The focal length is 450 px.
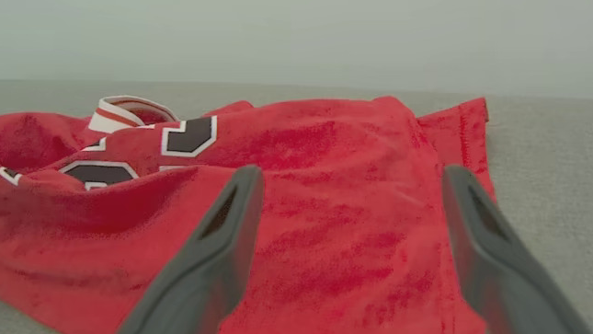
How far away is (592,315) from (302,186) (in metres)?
0.154

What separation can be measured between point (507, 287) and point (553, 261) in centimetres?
18.8

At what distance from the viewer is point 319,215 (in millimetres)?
224

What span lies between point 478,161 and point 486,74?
35.1 cm

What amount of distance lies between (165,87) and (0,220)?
0.296 meters

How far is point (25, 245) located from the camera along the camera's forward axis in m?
0.229

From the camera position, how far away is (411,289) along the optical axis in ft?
0.636

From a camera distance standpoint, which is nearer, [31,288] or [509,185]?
[31,288]

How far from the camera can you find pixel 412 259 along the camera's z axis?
0.667 feet

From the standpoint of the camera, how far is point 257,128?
270 millimetres

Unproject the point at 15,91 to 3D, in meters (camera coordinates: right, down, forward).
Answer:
(-0.318, -0.086, 0.537)

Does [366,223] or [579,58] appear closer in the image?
[366,223]

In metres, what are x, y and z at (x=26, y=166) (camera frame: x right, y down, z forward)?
(-0.150, -0.001, 0.265)

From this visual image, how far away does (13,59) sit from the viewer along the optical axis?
808 millimetres

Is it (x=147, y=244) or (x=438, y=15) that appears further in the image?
(x=438, y=15)

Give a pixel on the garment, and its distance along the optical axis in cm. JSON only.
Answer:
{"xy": [313, 234], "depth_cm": 21.7}

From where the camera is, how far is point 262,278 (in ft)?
0.696

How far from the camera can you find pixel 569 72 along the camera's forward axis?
0.547 metres
